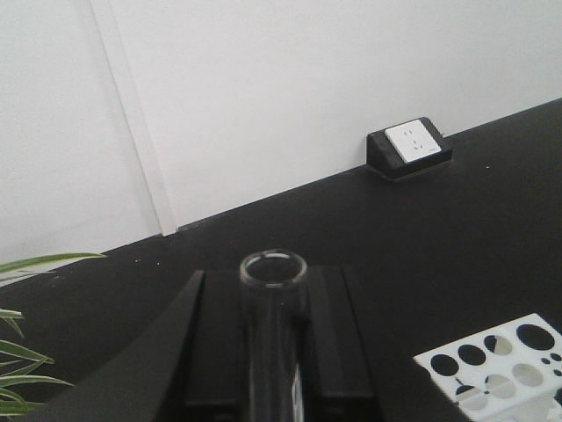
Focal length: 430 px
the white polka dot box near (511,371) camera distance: 372 mm
